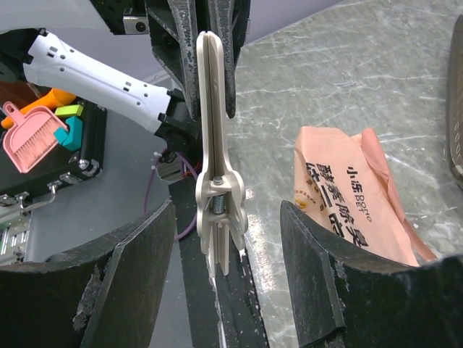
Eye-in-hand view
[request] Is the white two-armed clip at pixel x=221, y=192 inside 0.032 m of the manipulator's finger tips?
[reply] Yes.
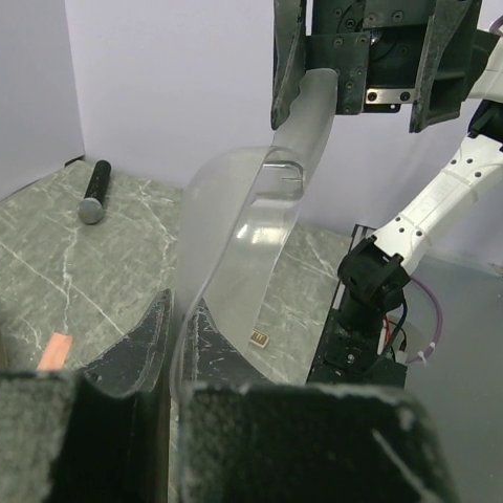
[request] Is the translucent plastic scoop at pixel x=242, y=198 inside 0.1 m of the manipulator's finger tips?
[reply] Yes.
